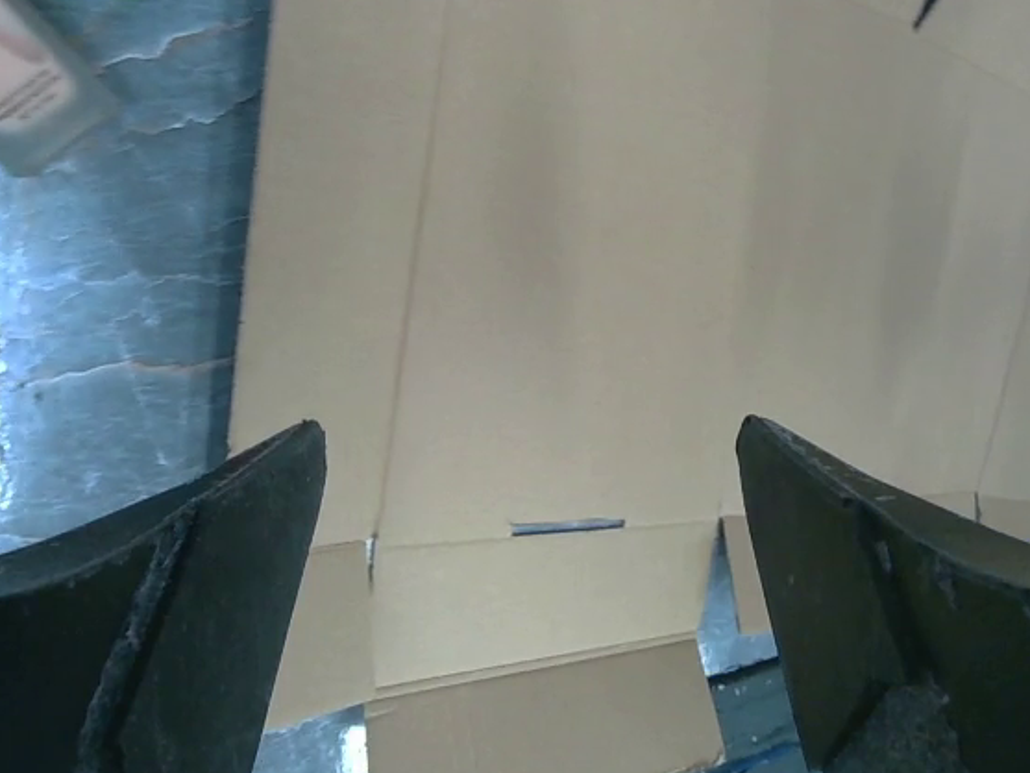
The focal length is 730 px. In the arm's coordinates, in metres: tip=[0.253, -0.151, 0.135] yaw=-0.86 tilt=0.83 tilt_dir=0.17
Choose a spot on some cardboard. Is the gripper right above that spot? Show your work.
Cardboard: pixel (614, 184)
Spot straight below the gripper: (360, 340)
Offset right in the picture ≈ 0.107 m
Offset up in the picture ≈ 0.056 m
Picture right, in the arm's axes = (cos(yaw), sin(yaw)) = (cos(-0.86), sin(-0.86)) = (0.652, -0.758)
Picture up, in the arm's axes = (-sin(yaw), cos(yaw)) = (0.758, 0.652)
Move = offset right * picture right + offset up * picture up = 0.107 * (0.652, -0.758) + 0.056 * (0.758, 0.652) = (0.112, -0.045) m
Goal = tip + move = (0.253, -0.151) + (0.112, -0.045) = (0.365, -0.196) m
Length of the move = sqrt(0.112^2 + (-0.045)^2) = 0.121 m
Lined up (within 0.02 m)? 0.121 >= 0.02, so no
